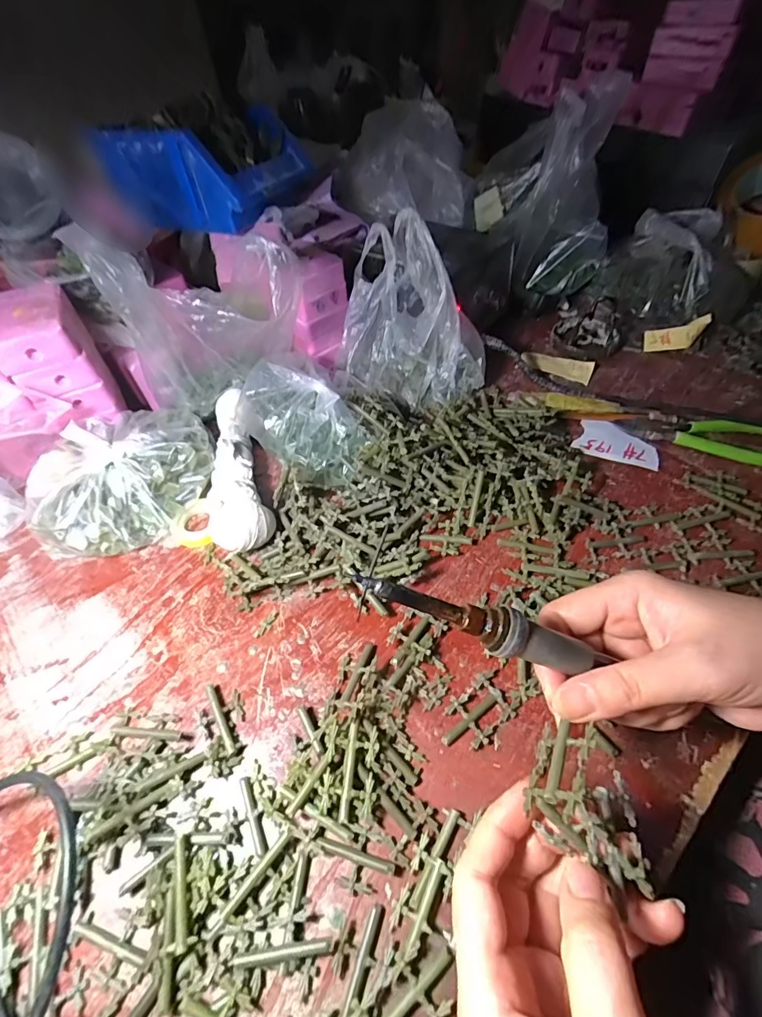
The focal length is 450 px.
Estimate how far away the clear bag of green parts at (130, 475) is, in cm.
36.2
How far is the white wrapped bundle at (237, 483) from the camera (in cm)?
36.9
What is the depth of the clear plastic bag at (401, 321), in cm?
40.6
